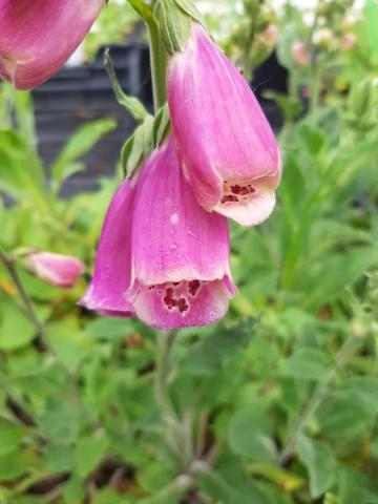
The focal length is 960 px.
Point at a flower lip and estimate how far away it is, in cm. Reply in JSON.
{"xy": [184, 302], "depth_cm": 23.9}
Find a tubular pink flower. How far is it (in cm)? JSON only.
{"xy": [222, 132], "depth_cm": 21.3}
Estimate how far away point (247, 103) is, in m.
0.216
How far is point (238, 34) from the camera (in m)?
0.331
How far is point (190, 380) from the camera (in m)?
0.334
